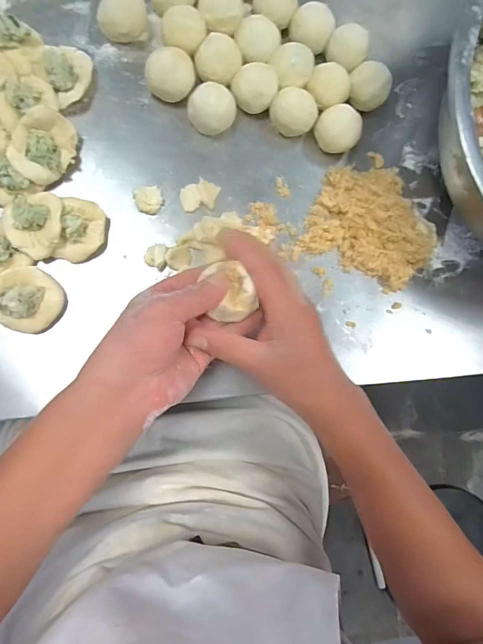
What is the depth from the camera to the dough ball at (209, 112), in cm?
38.9
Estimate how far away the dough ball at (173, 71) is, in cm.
39.3
